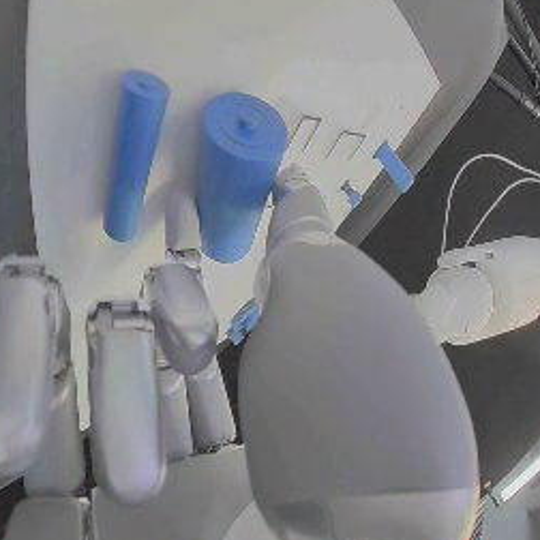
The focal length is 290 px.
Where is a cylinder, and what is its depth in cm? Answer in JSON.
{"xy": [144, 97], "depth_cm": 7.0}
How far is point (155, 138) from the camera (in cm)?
8.2
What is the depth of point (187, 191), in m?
0.129
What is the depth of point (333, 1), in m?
0.098
